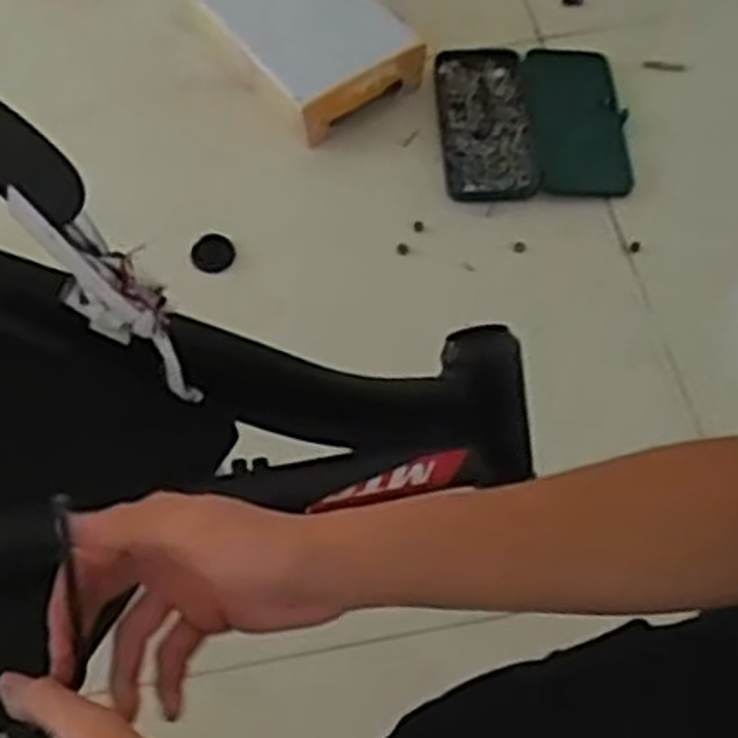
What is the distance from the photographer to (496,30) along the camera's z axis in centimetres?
185.5

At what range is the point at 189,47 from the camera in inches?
55.12

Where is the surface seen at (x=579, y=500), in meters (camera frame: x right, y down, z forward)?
(0.097, 0.060, 0.506)

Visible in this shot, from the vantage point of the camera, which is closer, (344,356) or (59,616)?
(59,616)

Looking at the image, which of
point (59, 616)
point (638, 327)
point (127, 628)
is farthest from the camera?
point (638, 327)

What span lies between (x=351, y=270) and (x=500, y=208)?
21.8 centimetres

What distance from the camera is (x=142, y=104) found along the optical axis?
1415 millimetres

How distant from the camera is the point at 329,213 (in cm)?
138.9

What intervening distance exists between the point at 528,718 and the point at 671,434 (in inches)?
31.35

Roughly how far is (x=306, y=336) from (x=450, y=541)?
2.906 ft

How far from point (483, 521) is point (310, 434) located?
29.4 cm

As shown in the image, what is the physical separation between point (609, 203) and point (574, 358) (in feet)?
0.789

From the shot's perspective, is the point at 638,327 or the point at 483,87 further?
the point at 483,87

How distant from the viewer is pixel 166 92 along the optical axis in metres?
1.422

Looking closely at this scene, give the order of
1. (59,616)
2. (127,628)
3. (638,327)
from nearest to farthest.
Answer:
(59,616), (127,628), (638,327)

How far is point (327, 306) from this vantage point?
1.363 m

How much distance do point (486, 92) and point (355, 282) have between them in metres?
0.348

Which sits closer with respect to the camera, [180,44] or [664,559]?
[664,559]

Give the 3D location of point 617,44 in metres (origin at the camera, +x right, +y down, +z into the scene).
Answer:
(0.353, -0.462, 1.577)

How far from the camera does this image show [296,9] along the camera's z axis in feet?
5.140

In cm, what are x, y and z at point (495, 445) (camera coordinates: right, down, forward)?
(9.6, 5.8, 83.4)

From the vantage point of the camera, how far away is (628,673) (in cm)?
56.0

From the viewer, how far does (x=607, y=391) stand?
1306 mm
